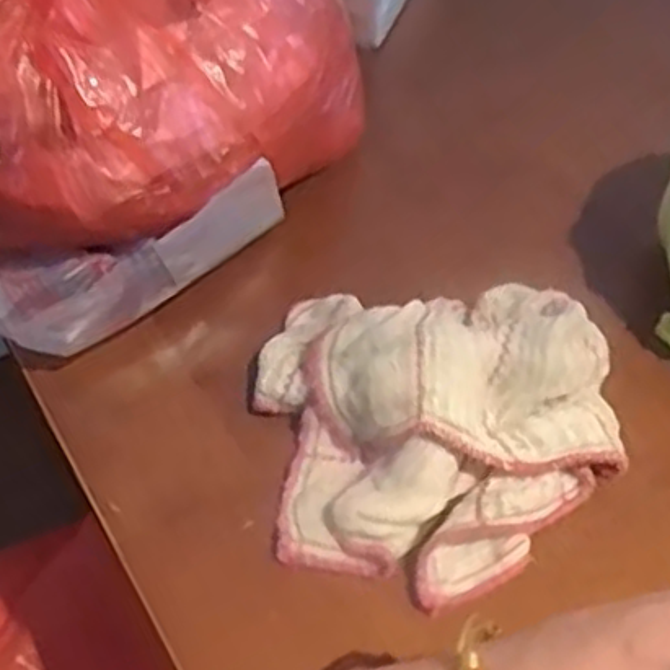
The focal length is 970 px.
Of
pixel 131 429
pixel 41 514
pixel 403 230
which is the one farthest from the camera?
pixel 41 514

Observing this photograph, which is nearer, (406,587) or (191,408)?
(406,587)

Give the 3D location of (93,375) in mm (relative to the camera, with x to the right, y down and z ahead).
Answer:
(-117, 20, 466)

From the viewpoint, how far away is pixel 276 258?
0.505 m

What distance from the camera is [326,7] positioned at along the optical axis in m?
0.469

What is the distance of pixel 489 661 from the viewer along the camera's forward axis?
27.1cm

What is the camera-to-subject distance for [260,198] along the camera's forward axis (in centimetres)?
44.6

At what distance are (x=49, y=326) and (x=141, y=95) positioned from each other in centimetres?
11.2

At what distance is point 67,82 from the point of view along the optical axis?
0.386 metres

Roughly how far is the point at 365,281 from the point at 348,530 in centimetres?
17.4

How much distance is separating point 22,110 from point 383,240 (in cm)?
20.8

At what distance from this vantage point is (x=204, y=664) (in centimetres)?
39.1

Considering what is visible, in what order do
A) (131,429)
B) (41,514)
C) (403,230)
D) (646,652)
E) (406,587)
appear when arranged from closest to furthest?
(646,652) → (406,587) → (131,429) → (403,230) → (41,514)

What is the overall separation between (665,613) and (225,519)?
202 millimetres

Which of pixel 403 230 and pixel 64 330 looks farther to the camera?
pixel 403 230

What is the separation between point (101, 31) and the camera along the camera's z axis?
0.399 m

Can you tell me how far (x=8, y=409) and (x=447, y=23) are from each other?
18.48 inches

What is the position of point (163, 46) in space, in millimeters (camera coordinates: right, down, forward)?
(-74, -124, 406)

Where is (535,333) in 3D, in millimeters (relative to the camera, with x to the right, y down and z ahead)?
(84, -1, 412)

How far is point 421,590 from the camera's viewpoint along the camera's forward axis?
38.3cm

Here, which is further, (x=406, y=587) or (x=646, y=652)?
(x=406, y=587)

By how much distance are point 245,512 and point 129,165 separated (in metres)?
0.156

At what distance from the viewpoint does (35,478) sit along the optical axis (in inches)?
30.98
